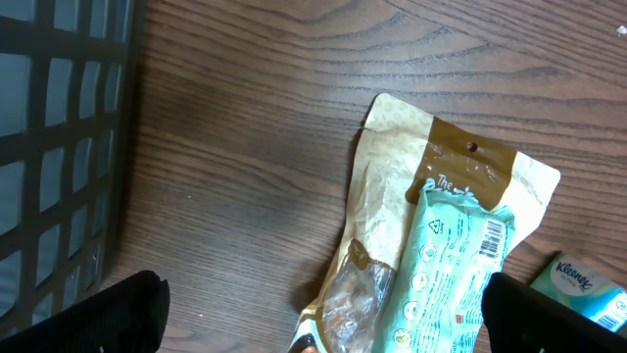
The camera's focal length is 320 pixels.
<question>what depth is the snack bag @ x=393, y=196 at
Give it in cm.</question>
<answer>approximately 21.1 cm</answer>
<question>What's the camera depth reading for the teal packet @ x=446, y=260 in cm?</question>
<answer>approximately 20.4 cm</answer>
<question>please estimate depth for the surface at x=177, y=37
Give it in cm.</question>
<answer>approximately 20.8 cm</answer>
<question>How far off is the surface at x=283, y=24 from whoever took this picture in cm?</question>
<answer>approximately 20.7 cm</answer>
